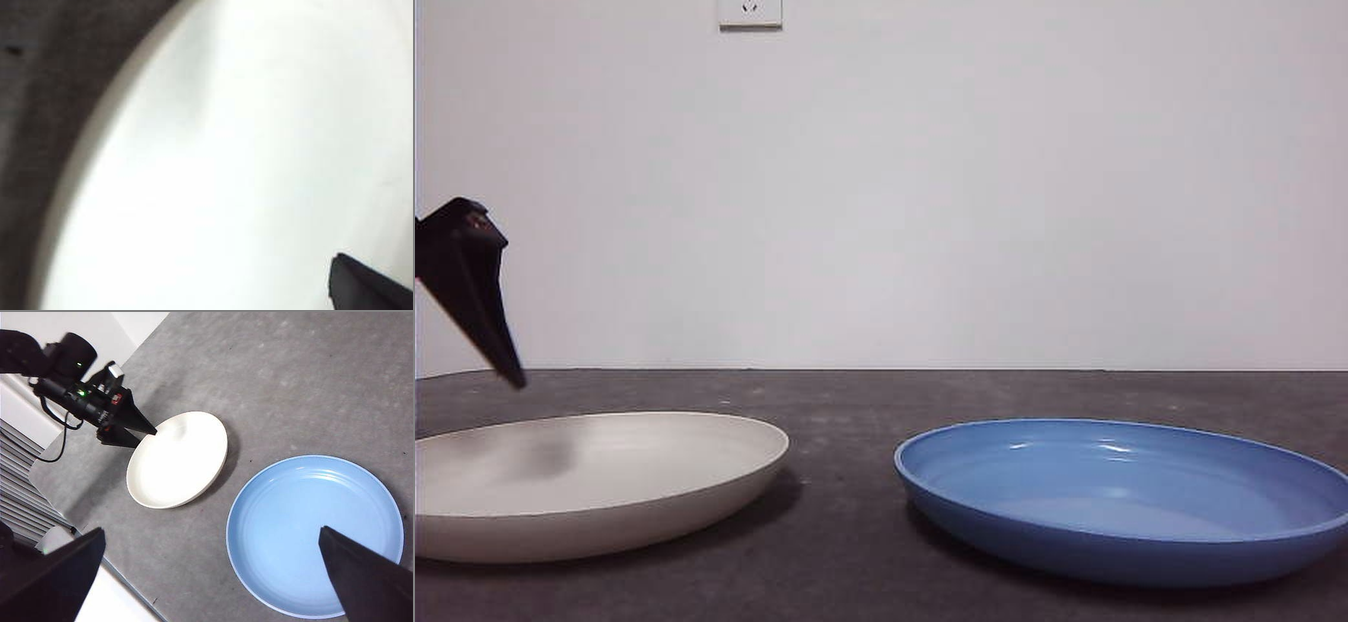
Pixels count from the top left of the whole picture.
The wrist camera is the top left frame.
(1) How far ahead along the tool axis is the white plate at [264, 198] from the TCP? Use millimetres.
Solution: 72
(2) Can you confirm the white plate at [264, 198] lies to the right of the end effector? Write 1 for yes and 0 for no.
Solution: 1
